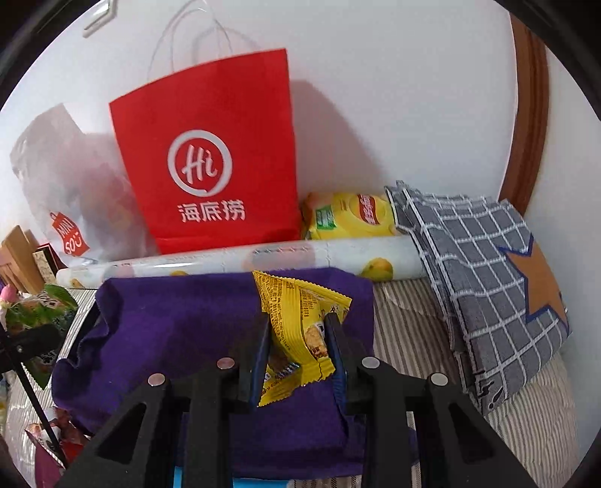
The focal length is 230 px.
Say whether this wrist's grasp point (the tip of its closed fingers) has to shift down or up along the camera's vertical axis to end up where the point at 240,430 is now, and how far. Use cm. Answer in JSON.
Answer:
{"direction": "down", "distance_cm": 10.9}

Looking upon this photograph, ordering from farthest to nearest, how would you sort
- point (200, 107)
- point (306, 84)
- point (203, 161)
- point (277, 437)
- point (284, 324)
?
point (306, 84)
point (203, 161)
point (200, 107)
point (277, 437)
point (284, 324)

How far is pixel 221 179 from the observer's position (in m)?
0.248

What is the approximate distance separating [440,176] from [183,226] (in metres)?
0.443

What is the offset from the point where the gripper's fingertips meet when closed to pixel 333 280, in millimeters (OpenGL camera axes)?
(39, 15, -123)

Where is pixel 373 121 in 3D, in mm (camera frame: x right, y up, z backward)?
(120, 217, -298)

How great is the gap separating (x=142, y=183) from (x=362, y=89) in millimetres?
341

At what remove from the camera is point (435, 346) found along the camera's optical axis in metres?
0.210

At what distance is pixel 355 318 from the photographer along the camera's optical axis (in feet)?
0.731

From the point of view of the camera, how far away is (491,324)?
6.91 inches

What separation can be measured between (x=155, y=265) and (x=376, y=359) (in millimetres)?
292

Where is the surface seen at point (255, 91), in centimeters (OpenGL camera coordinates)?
(-4.1, 16.4, -17.7)

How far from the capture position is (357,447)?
0.392 feet

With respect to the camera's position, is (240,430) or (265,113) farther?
(265,113)

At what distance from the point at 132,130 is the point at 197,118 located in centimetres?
9.4

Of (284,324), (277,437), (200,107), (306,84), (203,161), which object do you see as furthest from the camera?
(306,84)

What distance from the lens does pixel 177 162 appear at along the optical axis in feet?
0.762

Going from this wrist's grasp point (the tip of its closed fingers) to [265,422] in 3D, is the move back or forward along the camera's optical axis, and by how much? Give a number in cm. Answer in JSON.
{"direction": "forward", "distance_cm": 3.2}

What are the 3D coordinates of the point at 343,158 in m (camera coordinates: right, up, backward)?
(0.075, 0.165, -0.342)

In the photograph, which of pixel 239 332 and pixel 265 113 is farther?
pixel 239 332

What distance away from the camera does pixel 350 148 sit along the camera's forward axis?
0.330 m

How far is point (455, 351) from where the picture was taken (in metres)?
0.187

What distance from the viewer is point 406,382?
0.233ft

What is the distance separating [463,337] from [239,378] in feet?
0.685

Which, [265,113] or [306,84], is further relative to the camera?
[306,84]

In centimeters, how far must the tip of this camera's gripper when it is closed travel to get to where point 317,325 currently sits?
2.4

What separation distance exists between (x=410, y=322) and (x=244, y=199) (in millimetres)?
245
